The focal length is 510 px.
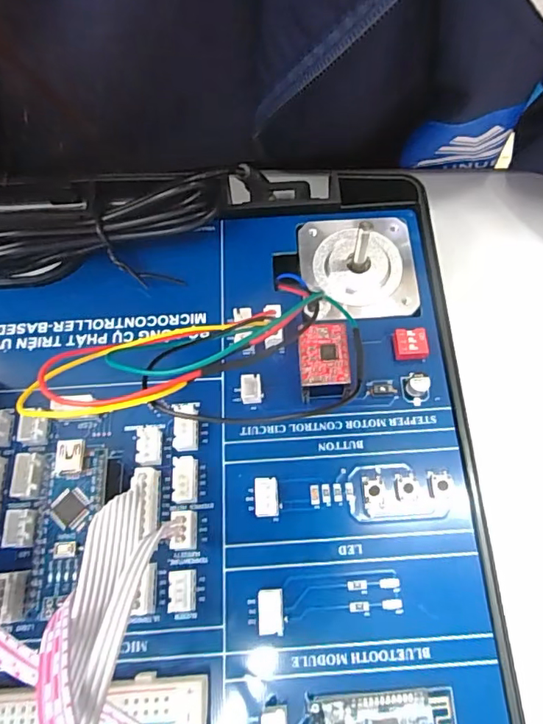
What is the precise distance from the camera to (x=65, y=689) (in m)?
0.084

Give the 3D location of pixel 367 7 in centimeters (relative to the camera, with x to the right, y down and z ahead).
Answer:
(2.9, -10.6, 14.7)

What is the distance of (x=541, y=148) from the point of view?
205 millimetres

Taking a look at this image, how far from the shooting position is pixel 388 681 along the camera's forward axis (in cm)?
13.6

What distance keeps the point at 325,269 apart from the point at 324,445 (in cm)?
6.5

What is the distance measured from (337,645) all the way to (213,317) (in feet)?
0.359

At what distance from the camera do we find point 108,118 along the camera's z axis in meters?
0.190

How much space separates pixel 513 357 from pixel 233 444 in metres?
0.144

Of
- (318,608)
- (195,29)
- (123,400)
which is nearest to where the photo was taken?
(123,400)

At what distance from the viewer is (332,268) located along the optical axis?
0.184 meters

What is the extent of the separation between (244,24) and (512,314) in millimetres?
167

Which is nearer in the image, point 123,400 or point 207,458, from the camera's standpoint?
point 123,400

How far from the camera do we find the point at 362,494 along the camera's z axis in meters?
0.154

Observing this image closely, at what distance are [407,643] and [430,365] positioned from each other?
8.3 centimetres

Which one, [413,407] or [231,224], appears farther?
[231,224]

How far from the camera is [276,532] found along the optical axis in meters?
0.154

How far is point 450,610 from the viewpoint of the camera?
0.143 metres

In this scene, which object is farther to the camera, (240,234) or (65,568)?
(240,234)

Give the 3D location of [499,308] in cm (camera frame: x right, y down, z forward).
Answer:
(11.0, -2.6, 23.8)

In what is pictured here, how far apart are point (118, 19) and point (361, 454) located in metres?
0.160

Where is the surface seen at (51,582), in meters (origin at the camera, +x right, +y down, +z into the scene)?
(-0.058, 0.059, 0.140)

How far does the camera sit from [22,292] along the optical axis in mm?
187

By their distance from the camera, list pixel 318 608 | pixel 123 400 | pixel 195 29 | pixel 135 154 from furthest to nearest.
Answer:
1. pixel 135 154
2. pixel 195 29
3. pixel 318 608
4. pixel 123 400
